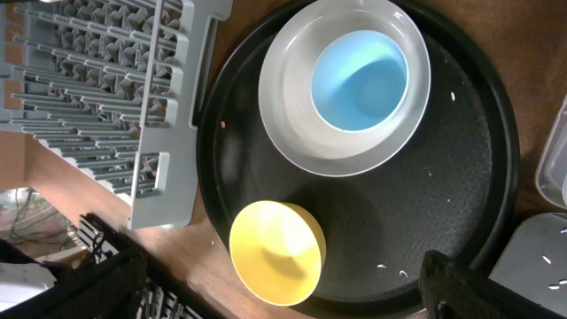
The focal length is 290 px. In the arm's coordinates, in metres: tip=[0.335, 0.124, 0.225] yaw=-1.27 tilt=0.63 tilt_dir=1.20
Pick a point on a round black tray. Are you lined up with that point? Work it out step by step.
Round black tray: pixel (430, 202)
Where the gripper would land if lowered straight down: (394, 182)
Error right in the picture ≈ 0.034 m
Error up in the picture ≈ -0.019 m
Picture right, in the arm's axes = (cos(yaw), sin(yaw)) = (cos(-1.27), sin(-1.27)) = (0.296, -0.955)
Picture up, in the arm's axes = (-sin(yaw), cos(yaw)) = (0.955, 0.296)
Move = error right * picture right + error up * picture up = 0.034 * (0.296, -0.955) + (-0.019) * (0.955, 0.296) = (-0.008, -0.038) m
New position = tip + move = (0.335, 0.124) + (-0.008, -0.038) = (0.327, 0.086) m
Length of the move = sqrt((-0.008)^2 + (-0.038)^2) = 0.039 m
Lined up (within 0.02 m)? 0.039 >= 0.02, so no
